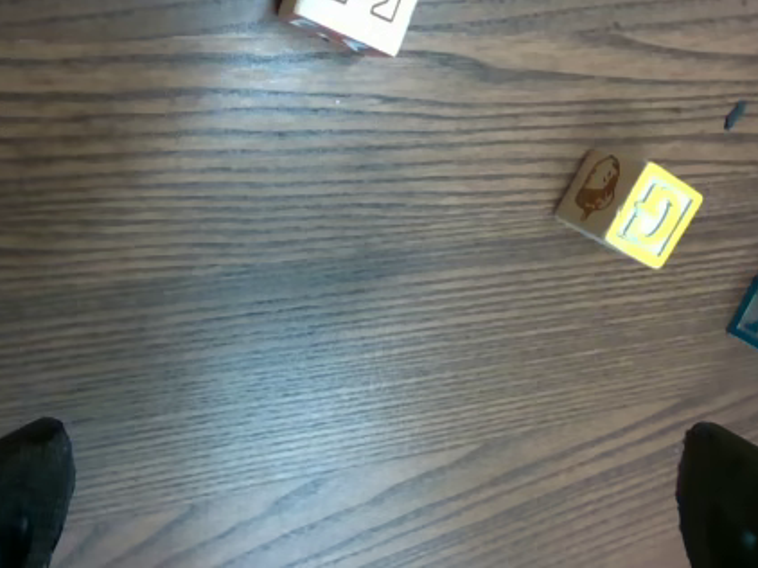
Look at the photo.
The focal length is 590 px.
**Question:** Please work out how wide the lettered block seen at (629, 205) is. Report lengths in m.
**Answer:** Just about 0.041 m.

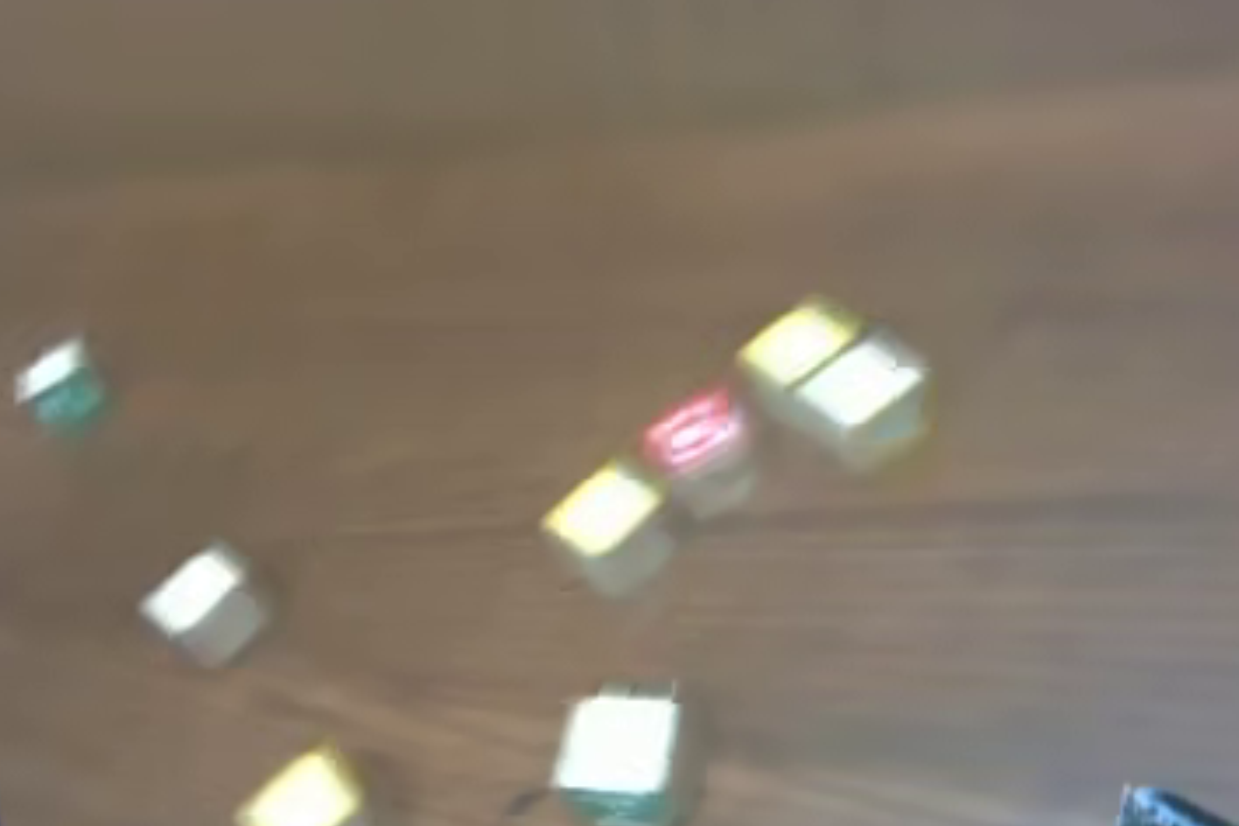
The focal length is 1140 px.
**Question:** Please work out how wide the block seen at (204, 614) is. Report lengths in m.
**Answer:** Just about 0.039 m.

